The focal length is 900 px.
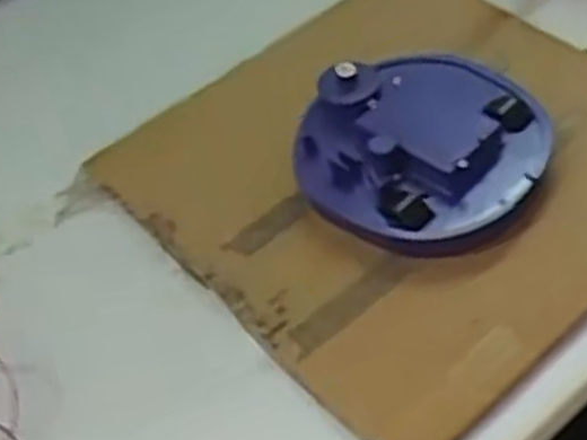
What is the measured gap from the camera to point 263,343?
360 mm

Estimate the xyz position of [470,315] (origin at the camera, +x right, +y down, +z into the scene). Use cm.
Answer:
(7.0, 3.8, 35.0)

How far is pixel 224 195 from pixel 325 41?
113mm

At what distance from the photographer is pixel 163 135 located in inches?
19.09

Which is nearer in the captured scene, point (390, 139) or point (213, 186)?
point (390, 139)

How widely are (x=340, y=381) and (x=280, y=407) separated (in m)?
0.025

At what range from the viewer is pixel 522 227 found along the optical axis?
0.367 metres

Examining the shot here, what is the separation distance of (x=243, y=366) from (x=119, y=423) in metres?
0.050

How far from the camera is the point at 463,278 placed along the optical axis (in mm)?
359

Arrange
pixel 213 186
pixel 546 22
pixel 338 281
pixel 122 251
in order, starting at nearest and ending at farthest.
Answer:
pixel 338 281, pixel 122 251, pixel 546 22, pixel 213 186

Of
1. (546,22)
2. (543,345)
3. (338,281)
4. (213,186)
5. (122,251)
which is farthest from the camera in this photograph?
(213,186)

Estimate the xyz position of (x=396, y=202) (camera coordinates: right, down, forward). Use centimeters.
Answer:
(4.3, -0.7, 37.1)

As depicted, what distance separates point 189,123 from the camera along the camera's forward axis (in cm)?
48.3

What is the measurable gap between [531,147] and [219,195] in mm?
208

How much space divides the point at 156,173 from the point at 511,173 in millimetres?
207

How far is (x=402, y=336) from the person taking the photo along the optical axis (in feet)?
1.140

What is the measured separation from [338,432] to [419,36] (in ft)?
0.834

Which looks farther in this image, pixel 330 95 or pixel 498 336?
pixel 330 95

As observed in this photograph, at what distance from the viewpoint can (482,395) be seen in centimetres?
32.4

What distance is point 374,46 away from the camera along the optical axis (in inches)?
19.50

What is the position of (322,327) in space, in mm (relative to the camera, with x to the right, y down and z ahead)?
(11, 43, 357)

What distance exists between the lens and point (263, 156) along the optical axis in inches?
20.71

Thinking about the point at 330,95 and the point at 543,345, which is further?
the point at 330,95
